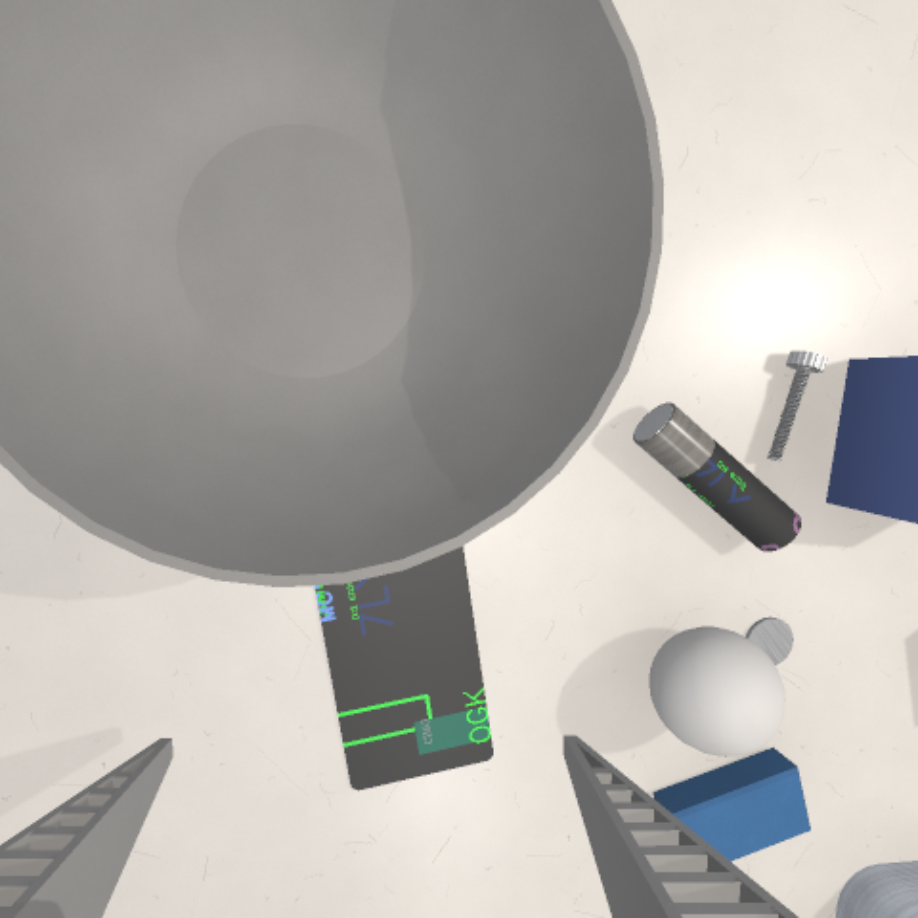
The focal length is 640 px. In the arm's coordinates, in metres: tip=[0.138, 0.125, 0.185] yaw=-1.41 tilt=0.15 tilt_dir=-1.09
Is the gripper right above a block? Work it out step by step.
Block: pixel (741, 804)
Spot straight below the gripper: (346, 606)
Offset right in the picture ≈ 0.143 m
Offset up in the picture ≈ -0.080 m
Picture right, in the arm's axes = (cos(yaw), sin(yaw)) = (cos(-1.41), sin(-1.41)) = (0.160, -0.987)
Picture up, in the arm's axes = (-sin(yaw), cos(yaw)) = (0.987, 0.160)
Move = offset right × picture right + offset up × picture up = 0.143 × (0.160, -0.987) + (-0.080) × (0.987, 0.160) = (-0.056, -0.154) m
New position = tip + move = (0.138, 0.125) + (-0.056, -0.154) = (0.082, -0.029) m
Distance to move = √((-0.056)² + (-0.154)²) = 0.164 m
Lined up (within 0.02 m)? 0.164 ≥ 0.02, so no
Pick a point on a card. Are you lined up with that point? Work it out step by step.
Card: pixel (406, 672)
Spot straight below the gripper: (346, 606)
Offset right in the picture ≈ 0.020 m
Offset up in the picture ≈ -0.027 m
Picture right, in the arm's axes = (cos(yaw), sin(yaw)) = (cos(-1.41), sin(-1.41)) = (0.160, -0.987)
Picture up, in the arm's axes = (-sin(yaw), cos(yaw)) = (0.987, 0.160)
Move = offset right × picture right + offset up × picture up = 0.020 × (0.160, -0.987) + (-0.027) × (0.987, 0.160) = (-0.023, -0.024) m
New position = tip + move = (0.138, 0.125) + (-0.023, -0.024) = (0.115, 0.101) m
Distance to move = √((-0.023)² + (-0.024)²) = 0.033 m
Lined up (within 0.02 m)? 0.033 ≥ 0.02, so no
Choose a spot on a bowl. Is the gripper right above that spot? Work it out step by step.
Bowl: pixel (272, 261)
Spot straight below the gripper: (346, 606)
Offset right in the picture ≈ -0.022 m
Offset up in the picture ≈ 0.117 m
Picture right, in the arm's axes = (cos(yaw), sin(yaw)) = (cos(-1.41), sin(-1.41)) = (0.160, -0.987)
Picture up, in the arm's axes = (-sin(yaw), cos(yaw)) = (0.987, 0.160)
Move = offset right × picture right + offset up × picture up = -0.022 × (0.160, -0.987) + 0.117 × (0.987, 0.160) = (0.112, 0.040) m
New position = tip + move = (0.138, 0.125) + (0.112, 0.040) = (0.250, 0.165) m
Distance to move = √(0.112² + 0.040²) = 0.119 m
Lined up (within 0.02 m)? 0.119 ≥ 0.02, so no
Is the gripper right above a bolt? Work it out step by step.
Bolt: pixel (794, 396)
Spot straight below the gripper: (346, 606)
Offset right in the picture ≈ 0.163 m
Offset up in the picture ≈ 0.070 m
Picture right, in the arm's axes = (cos(yaw), sin(yaw)) = (cos(-1.41), sin(-1.41)) = (0.160, -0.987)
Picture up, in the arm's axes = (-sin(yaw), cos(yaw)) = (0.987, 0.160)
Move = offset right × picture right + offset up × picture up = 0.163 × (0.160, -0.987) + 0.070 × (0.987, 0.160) = (0.095, -0.150) m
New position = tip + move = (0.138, 0.125) + (0.095, -0.150) = (0.233, -0.025) m
Distance to move = √(0.095² + (-0.150)²) = 0.178 m
Lined up (within 0.02 m)? 0.178 ≥ 0.02, so no
